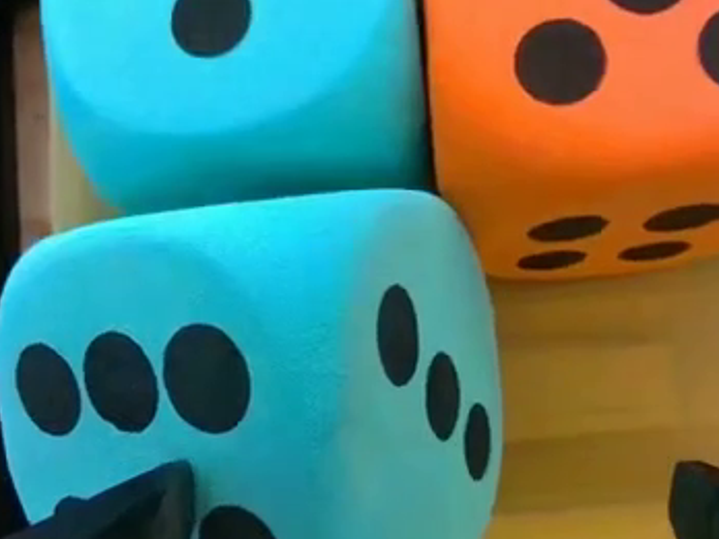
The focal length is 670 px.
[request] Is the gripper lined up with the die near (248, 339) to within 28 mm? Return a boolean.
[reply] false
